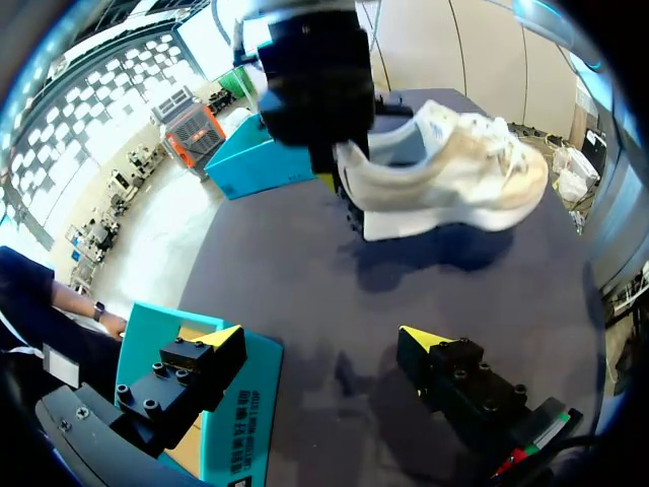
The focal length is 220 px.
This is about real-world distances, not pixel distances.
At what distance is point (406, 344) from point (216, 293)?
0.444 m

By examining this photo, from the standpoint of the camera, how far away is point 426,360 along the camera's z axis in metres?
0.068

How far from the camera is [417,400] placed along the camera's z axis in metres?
0.212

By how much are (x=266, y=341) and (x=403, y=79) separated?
2.427m

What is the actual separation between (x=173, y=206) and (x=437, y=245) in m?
3.877

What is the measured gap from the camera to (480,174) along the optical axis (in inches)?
6.09

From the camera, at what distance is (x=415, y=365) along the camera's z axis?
7.5 cm

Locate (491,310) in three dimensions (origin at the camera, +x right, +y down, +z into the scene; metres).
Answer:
(0.251, 0.093, 0.236)

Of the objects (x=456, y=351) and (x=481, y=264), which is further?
(x=481, y=264)

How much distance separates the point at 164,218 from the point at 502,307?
13.167 feet

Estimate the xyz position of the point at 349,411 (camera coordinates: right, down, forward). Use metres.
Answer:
(0.037, 0.225, 0.233)

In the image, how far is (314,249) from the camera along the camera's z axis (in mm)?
411

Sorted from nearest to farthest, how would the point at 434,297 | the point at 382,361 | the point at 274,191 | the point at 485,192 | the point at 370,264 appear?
the point at 485,192 < the point at 382,361 < the point at 434,297 < the point at 370,264 < the point at 274,191

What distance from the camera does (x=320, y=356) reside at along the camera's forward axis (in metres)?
0.293

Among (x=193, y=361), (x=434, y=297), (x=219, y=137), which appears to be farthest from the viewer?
(x=219, y=137)

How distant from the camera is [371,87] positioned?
3.52 inches

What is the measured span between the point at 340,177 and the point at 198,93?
7616 mm

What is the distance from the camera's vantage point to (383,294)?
0.316 metres

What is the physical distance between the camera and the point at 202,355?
66mm

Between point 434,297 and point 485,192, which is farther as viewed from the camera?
point 434,297

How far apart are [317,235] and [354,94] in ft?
1.136

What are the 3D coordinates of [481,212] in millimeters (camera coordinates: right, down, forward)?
(169, -39, 181)

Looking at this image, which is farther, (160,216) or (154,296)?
(160,216)
